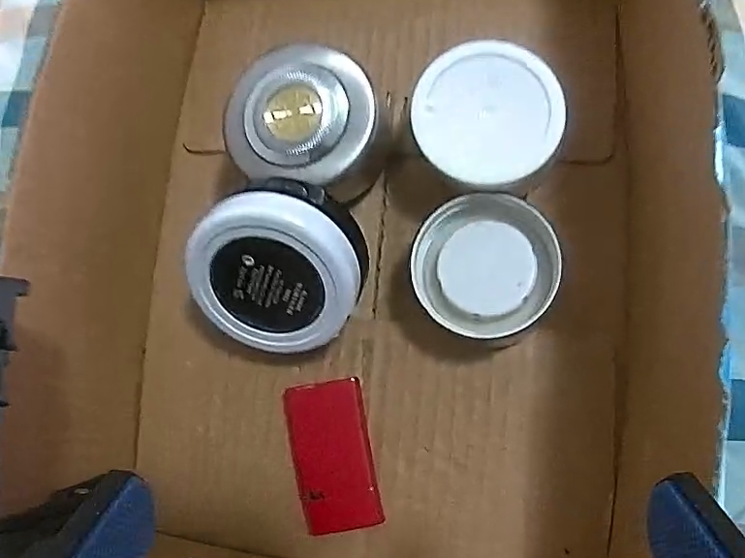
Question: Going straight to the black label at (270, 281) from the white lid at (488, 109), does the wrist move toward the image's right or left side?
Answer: left

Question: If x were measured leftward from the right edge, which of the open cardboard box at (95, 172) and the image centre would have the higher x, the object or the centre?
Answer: the object

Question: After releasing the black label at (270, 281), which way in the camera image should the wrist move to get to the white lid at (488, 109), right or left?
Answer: right

